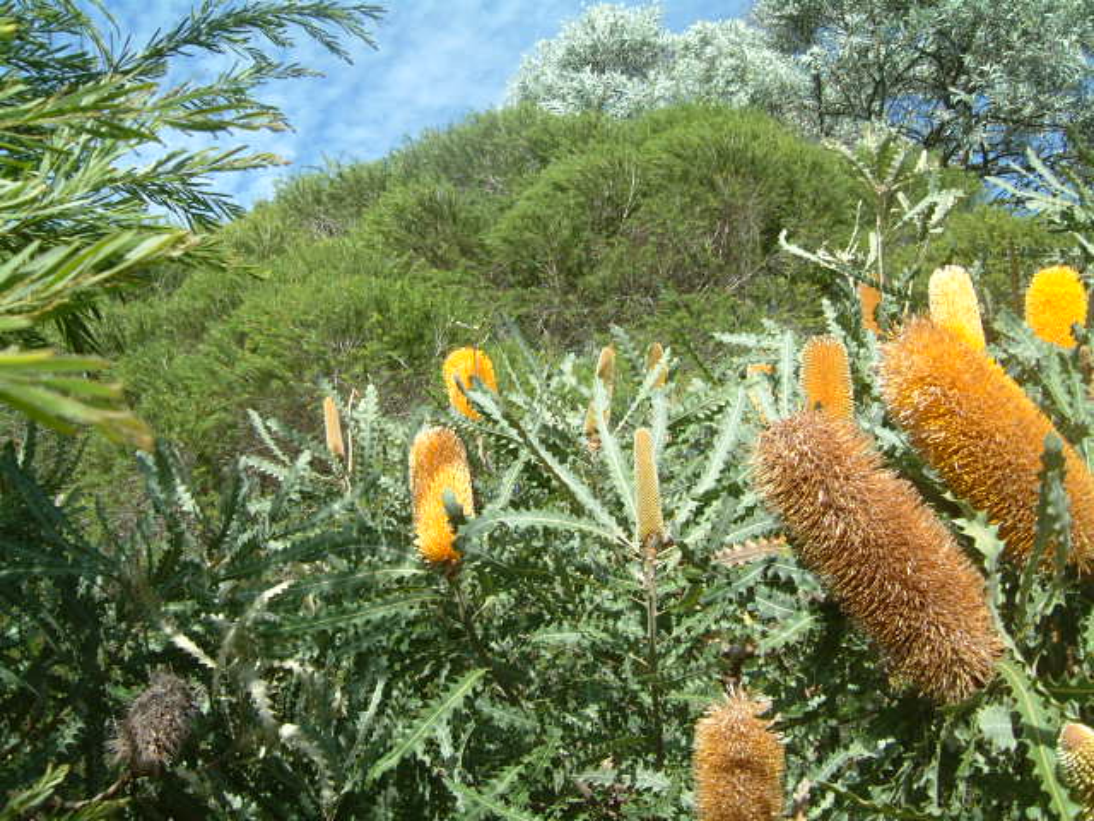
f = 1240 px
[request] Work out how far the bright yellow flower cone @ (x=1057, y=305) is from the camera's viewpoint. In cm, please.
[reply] ~157.0 cm
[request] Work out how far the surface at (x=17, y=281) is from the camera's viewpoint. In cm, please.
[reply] ~116.4 cm
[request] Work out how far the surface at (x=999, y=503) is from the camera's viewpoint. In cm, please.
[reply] ~121.5 cm
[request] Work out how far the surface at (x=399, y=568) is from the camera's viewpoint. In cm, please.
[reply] ~167.7 cm
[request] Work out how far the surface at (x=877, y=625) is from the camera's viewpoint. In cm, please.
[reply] ~120.1 cm
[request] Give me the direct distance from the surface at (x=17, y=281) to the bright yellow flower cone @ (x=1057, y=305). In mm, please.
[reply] ~1214 mm
